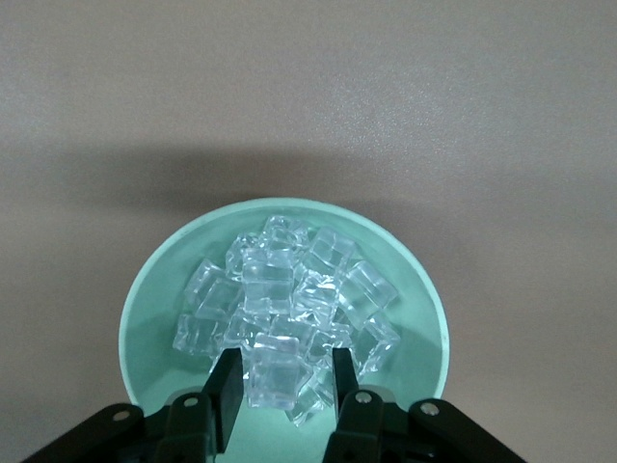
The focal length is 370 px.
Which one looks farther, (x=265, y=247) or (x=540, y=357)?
(x=540, y=357)

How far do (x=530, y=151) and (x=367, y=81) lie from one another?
0.088 m

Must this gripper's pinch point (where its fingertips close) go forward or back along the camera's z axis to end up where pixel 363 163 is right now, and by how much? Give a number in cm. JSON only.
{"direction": "forward", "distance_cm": 2.1}

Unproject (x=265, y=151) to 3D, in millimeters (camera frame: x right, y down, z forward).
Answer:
(-22, -40, 184)

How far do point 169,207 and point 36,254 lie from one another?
0.254 feet

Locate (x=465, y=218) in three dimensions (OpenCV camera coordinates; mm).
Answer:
(79, -7, 191)

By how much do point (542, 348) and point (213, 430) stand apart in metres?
0.183

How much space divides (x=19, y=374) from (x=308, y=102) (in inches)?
8.71

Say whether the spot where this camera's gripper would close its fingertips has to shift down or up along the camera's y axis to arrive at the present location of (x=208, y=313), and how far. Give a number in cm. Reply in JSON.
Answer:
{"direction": "up", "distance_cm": 2.2}

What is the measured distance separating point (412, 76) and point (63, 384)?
0.253 m

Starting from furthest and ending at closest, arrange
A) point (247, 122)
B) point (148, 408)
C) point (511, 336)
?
point (511, 336), point (247, 122), point (148, 408)

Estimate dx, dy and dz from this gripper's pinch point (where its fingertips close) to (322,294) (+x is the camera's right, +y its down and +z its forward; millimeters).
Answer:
(16, -31, 8)

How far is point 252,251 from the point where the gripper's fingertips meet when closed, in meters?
0.054

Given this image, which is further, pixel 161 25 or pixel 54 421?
pixel 54 421

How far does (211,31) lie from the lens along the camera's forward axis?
17.2 centimetres

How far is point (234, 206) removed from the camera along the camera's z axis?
0.434 feet

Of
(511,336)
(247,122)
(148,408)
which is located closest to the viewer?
(148,408)

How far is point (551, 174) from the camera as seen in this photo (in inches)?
7.31

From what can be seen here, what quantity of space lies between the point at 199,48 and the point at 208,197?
0.230 feet

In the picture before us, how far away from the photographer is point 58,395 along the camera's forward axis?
214 millimetres

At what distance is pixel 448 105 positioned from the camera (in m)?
0.179

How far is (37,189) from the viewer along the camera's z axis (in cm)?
18.9

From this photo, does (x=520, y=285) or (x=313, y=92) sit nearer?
(x=313, y=92)

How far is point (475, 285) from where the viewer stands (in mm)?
198

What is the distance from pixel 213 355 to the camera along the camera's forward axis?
7.13 inches

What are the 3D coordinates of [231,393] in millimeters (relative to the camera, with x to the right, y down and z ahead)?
(-30, 61, 142)

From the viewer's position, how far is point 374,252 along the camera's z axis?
0.163m
